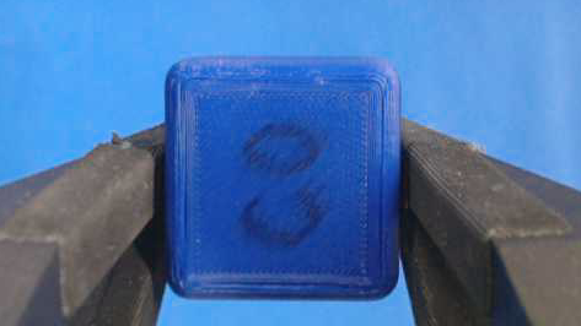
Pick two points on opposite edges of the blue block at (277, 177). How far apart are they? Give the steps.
Physical span ~ 3.8 cm
Endpoints: (164, 177), (399, 179)
Span in the image = sqrt((399 - 164)**2 + (179 - 177)**2) = 235 px
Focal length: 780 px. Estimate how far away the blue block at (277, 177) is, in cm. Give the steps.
Depth = focal length * physical span / span in the image = 780 * 3.8 / 235 = 12.6 cm
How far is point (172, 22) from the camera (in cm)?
30.9
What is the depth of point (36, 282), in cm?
8.9
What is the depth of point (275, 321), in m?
0.307
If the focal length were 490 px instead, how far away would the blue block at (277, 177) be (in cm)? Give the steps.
Depth = focal length * physical span / span in the image = 490 * 3.8 / 235 = 7.9 cm
